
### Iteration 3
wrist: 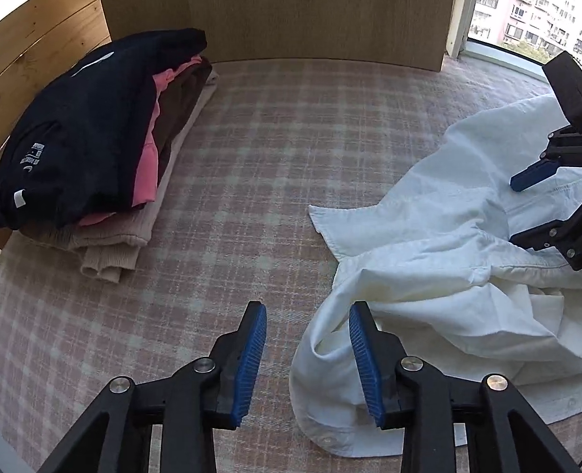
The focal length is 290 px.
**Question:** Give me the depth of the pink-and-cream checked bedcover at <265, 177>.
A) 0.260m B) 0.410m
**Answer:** A

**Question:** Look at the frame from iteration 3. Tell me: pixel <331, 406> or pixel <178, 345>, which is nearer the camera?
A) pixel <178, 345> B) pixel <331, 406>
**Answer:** B


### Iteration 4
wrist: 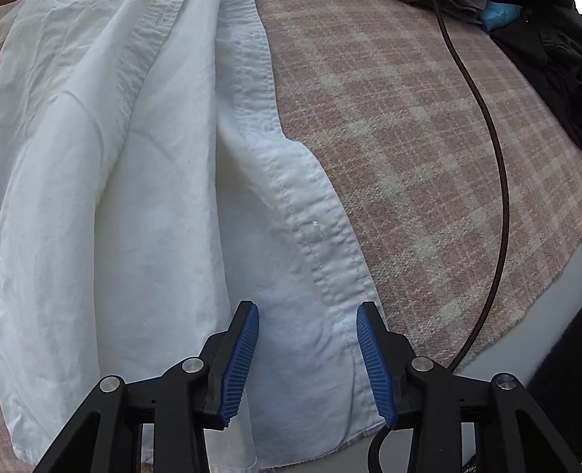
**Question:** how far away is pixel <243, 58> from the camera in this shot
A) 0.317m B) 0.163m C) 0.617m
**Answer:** B

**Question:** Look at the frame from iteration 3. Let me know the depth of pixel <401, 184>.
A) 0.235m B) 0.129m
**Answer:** A


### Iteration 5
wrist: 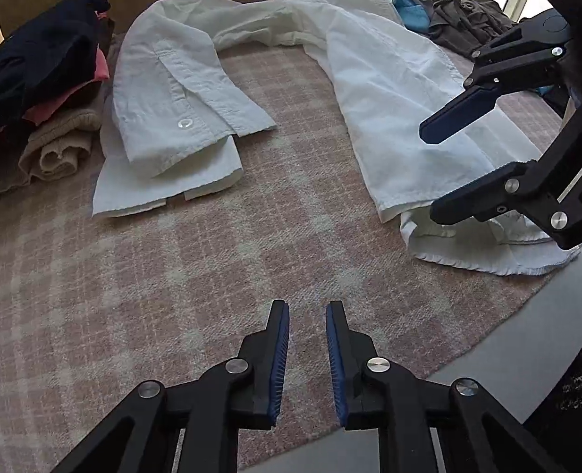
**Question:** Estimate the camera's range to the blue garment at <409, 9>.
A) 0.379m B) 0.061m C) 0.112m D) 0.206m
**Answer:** A

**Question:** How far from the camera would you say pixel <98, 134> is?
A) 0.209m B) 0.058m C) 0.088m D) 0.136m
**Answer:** A

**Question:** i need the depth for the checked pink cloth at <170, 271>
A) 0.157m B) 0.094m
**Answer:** A


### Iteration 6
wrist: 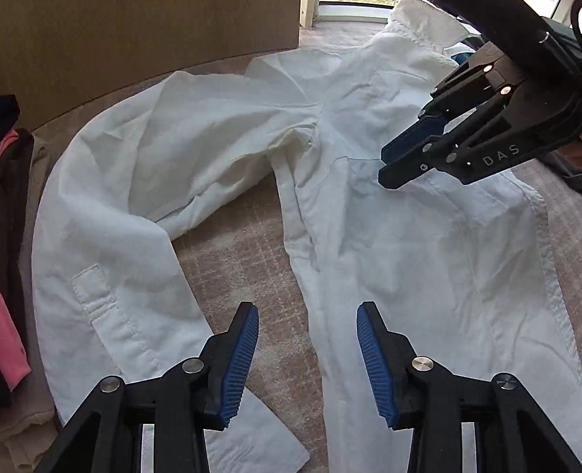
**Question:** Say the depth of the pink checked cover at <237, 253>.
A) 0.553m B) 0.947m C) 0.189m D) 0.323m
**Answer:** C

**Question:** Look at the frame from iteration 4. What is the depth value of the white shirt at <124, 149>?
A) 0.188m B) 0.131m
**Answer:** B

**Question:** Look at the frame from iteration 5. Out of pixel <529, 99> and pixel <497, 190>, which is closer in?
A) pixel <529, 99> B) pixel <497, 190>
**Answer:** B

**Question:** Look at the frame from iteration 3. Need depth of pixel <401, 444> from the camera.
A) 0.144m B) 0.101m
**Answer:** A

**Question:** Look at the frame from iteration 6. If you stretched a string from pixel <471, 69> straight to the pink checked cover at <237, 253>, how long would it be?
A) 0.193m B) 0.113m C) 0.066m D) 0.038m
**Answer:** A

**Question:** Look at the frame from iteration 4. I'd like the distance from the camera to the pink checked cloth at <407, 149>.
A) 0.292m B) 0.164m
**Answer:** B

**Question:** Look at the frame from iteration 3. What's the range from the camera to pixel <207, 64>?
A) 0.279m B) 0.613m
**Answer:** A

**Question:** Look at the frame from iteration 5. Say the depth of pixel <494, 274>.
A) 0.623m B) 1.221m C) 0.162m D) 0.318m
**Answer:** C

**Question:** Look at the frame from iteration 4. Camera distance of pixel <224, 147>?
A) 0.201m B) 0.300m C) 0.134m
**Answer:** C

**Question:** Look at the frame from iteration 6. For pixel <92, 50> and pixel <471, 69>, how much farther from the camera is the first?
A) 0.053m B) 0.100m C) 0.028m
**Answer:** B

